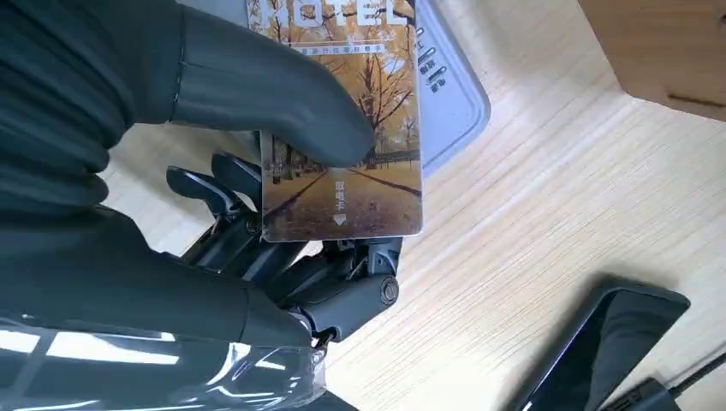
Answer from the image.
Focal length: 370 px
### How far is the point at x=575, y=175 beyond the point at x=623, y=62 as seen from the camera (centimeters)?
Roughly 3.5cm.

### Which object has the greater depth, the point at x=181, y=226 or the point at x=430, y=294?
The point at x=430, y=294.

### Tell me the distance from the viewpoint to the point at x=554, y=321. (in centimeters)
It's about 25.6cm away.

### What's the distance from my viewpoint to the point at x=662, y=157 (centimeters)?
Approximately 20.9cm.

